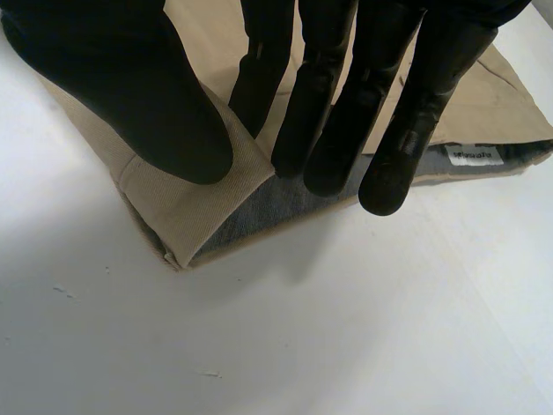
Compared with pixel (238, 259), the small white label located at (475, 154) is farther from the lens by 10.6 cm.
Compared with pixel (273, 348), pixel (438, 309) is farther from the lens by 4.6 cm.
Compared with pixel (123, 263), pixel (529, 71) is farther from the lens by 29.1 cm.
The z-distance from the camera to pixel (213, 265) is 15.3 cm.
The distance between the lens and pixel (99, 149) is 14.8 cm.
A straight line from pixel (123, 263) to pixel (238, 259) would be 4.8 cm long.
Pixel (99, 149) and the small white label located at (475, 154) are 25.7 cm apart.
